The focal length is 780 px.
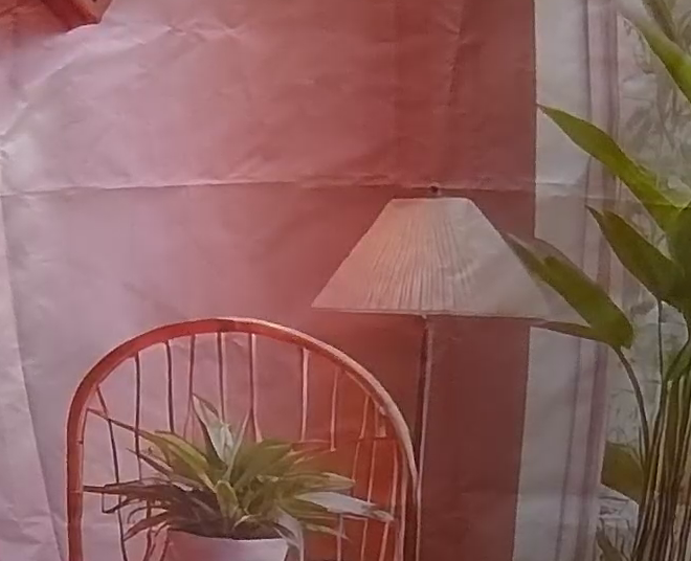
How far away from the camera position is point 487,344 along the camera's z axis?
0.80 metres

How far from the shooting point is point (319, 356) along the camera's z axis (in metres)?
0.81

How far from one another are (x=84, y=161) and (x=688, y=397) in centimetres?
69.6

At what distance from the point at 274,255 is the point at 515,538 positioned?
0.41 meters

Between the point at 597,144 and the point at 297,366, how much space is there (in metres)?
0.39

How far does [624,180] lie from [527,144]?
0.11 meters

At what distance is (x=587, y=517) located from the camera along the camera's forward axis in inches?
32.01

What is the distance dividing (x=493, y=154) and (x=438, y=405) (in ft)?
0.88

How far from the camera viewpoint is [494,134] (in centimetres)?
76.8

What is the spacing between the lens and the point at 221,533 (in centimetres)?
85.2

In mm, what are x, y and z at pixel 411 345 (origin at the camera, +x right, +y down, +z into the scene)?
(68, 67, 804)

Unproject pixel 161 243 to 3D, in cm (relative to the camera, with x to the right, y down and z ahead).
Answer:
(-19.3, -4.2, 81.1)

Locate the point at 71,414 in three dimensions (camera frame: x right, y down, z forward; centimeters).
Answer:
(-31.3, 14.6, 84.5)

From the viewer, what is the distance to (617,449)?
2.622 feet

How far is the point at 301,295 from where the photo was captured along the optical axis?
807 millimetres

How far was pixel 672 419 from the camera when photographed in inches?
31.01

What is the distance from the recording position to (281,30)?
2.528ft

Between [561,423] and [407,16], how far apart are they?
453mm
